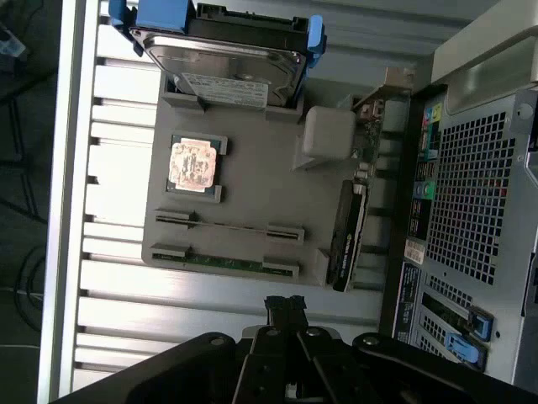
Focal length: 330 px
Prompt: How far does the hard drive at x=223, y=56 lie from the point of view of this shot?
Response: 19.0 cm

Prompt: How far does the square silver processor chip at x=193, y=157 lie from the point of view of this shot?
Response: 31.6 cm

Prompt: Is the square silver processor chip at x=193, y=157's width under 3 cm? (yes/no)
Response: no

